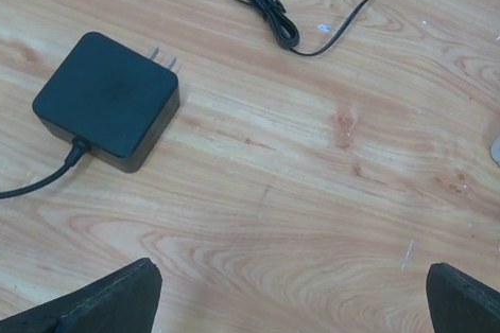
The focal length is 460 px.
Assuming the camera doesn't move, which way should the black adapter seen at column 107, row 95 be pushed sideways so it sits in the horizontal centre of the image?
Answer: right
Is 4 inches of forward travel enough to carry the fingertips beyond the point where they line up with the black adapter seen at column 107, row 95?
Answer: No.
